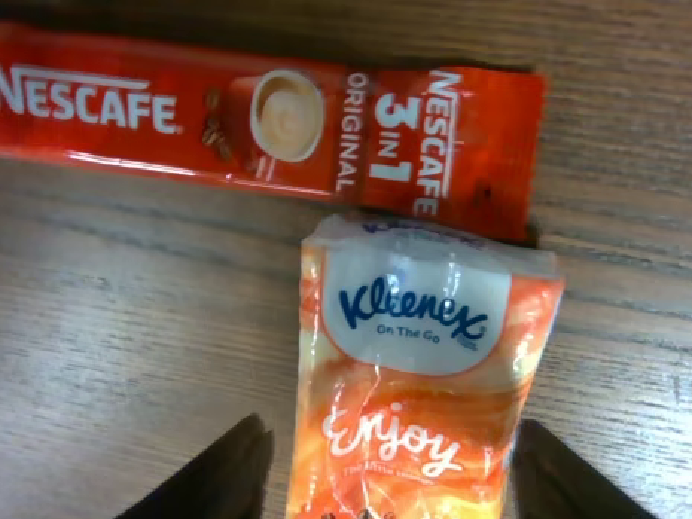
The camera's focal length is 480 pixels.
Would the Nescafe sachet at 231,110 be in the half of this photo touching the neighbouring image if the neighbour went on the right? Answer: no
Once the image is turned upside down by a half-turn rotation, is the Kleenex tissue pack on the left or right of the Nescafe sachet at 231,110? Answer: left
